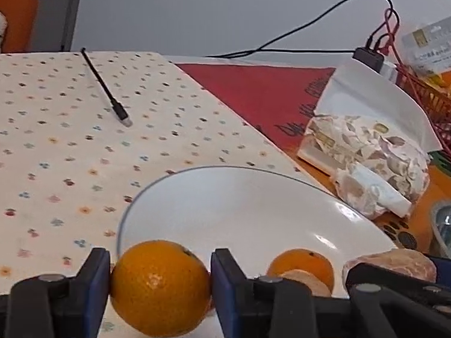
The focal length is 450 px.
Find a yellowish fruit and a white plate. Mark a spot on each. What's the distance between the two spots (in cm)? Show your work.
Yellowish fruit: pixel (159, 281), depth ≈ 13.5 cm
White plate: pixel (256, 213), depth ≈ 31.9 cm
Gap across the image ≈ 6.8 cm
Depth gap = 31.9 - 13.5 = 18.4 cm
Distance = √(gap across the image² + depth gap²) = √(6.8² + 18.4²) = 19.6 cm
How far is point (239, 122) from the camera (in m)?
0.485
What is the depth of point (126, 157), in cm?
37.8
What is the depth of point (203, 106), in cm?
50.6
